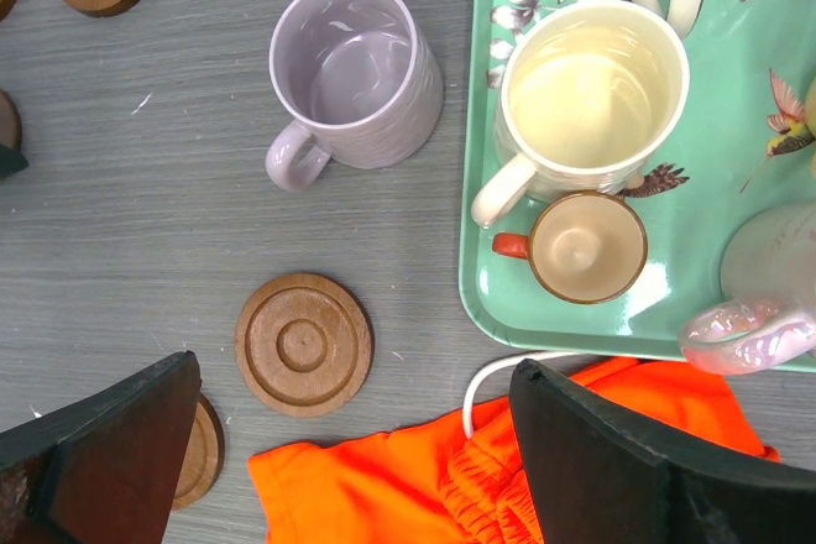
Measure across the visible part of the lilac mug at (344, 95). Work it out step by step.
Physical size ≈ 10.9 cm
Endpoints: (277, 95), (442, 95)
Size in pixels = 442 - 277 = 165 px
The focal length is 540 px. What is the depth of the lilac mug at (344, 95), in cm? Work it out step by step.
Distance from the camera = focal length * physical size / size in pixels = 540 * 10.9 / 165 = 35.7 cm
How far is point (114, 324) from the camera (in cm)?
45.7
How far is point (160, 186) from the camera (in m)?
0.440
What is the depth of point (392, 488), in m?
0.382
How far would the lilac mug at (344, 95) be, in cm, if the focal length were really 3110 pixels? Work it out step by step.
Distance from the camera = focal length * physical size / size in pixels = 3110 * 10.9 / 165 = 205.4 cm
